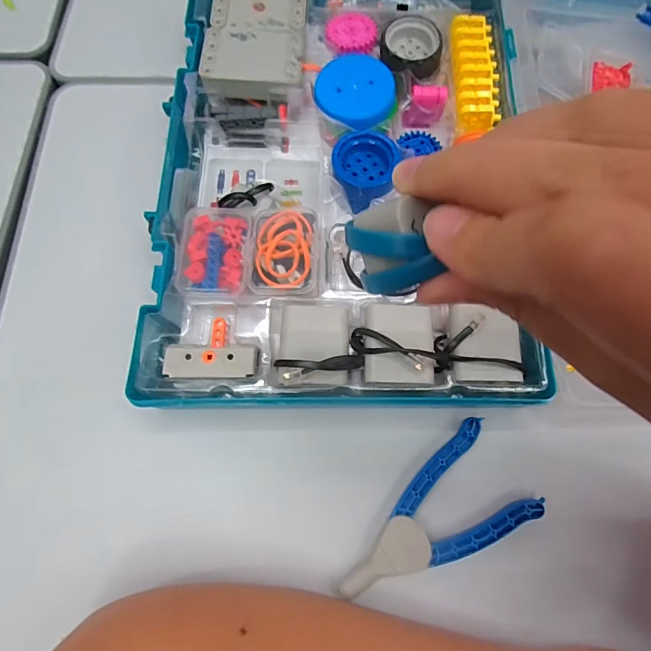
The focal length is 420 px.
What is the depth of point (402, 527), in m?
0.256
